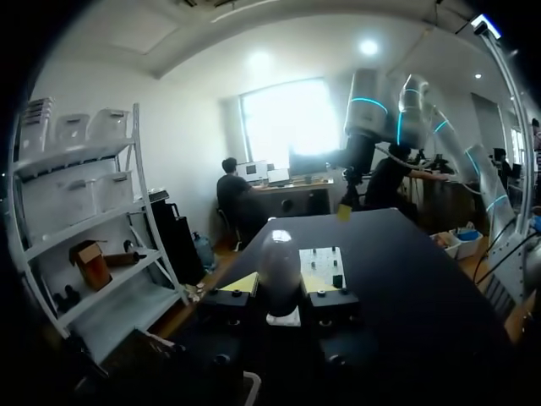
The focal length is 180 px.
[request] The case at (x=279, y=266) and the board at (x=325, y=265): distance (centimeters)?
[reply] 39.5cm
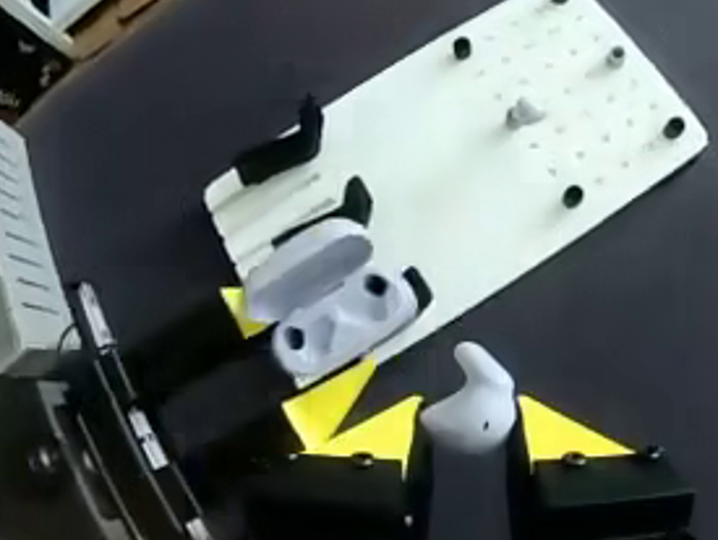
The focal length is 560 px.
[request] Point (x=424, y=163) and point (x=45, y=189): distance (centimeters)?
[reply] 33.4cm
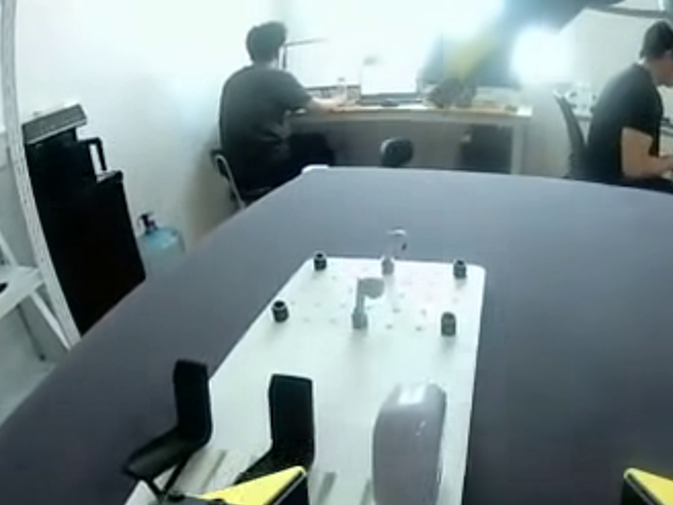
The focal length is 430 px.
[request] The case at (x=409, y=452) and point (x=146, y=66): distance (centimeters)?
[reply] 233.6cm
